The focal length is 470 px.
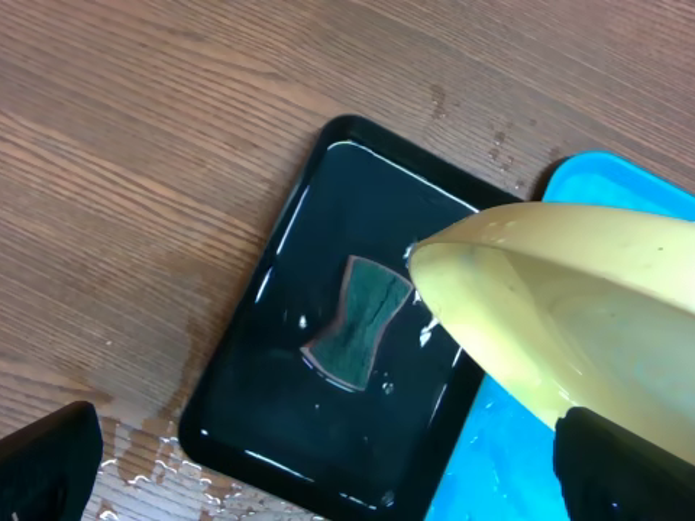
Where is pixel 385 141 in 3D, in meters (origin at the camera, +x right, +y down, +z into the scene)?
(0.030, -0.094, 0.375)

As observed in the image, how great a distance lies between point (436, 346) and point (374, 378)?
5.7cm

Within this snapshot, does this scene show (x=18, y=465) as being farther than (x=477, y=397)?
No

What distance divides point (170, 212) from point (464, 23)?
29.5cm

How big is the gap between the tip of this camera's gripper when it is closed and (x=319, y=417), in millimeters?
284

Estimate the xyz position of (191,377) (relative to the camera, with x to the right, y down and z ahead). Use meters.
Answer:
(-0.119, 0.089, 0.353)

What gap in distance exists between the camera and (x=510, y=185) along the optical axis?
0.40m

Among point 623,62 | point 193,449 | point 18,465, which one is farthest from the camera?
point 623,62

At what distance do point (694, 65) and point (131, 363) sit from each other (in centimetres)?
55.4

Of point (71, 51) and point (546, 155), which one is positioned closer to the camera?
point (71, 51)

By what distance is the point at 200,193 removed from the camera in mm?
364

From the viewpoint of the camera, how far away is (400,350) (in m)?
0.38

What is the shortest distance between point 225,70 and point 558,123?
0.29m

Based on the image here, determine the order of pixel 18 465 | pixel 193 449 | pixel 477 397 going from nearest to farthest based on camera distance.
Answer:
1. pixel 18 465
2. pixel 193 449
3. pixel 477 397

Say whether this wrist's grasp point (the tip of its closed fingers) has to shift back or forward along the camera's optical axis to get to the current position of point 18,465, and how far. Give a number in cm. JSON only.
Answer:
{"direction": "back", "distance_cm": 2.6}

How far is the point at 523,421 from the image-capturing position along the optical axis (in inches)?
15.37

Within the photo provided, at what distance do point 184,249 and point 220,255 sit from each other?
0.092 ft

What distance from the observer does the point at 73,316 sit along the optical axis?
34.3cm

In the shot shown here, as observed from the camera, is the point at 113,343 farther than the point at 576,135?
No

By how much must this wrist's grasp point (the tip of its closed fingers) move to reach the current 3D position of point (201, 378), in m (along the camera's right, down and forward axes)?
(-0.102, 0.052, 0.245)

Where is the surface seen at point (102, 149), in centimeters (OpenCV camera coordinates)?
(-18.9, -8.5, 35.4)

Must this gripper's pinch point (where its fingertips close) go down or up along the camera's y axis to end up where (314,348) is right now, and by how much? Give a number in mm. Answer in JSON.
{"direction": "down", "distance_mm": 34}

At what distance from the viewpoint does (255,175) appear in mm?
371

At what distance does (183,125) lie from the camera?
0.36m

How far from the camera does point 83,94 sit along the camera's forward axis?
355mm

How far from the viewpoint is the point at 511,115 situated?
1.342ft

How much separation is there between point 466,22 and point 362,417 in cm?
34.4
